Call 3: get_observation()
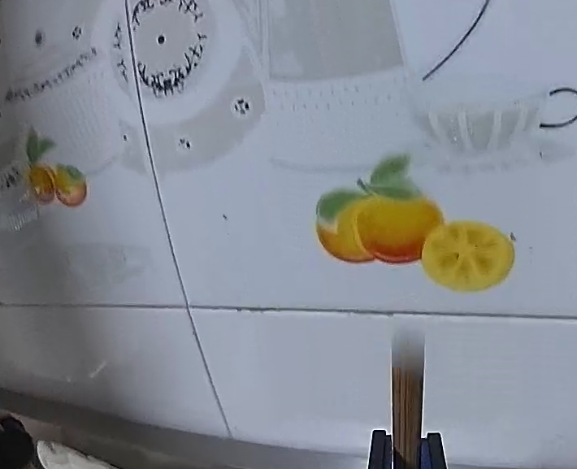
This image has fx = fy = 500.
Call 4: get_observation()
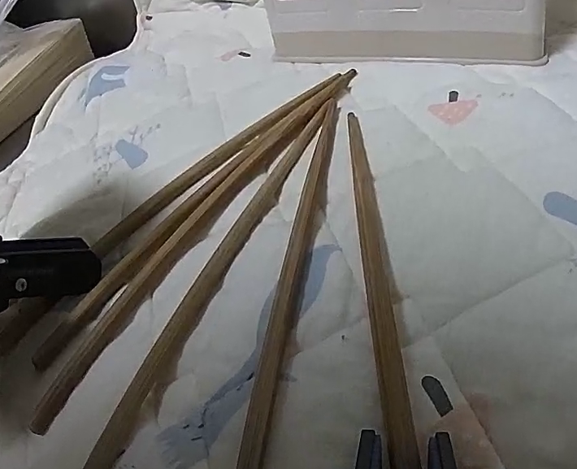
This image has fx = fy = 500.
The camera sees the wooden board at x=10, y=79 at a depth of 0.447 m.
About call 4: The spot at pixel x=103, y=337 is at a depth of 0.180 m.
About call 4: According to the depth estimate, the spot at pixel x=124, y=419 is 0.148 m from the camera.
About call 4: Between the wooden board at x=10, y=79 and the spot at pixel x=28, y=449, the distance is 0.427 m.
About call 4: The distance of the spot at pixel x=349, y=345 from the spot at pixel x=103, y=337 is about 0.095 m.
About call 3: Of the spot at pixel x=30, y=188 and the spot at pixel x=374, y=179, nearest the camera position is the spot at pixel x=374, y=179.
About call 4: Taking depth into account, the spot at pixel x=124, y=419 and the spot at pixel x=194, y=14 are 0.406 m apart.
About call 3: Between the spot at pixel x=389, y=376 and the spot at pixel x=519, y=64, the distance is 0.181 m.
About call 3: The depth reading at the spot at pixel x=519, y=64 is 0.191 m.
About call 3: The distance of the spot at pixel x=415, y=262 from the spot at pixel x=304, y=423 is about 0.142 m.
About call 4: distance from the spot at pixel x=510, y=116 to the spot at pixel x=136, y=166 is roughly 0.204 m
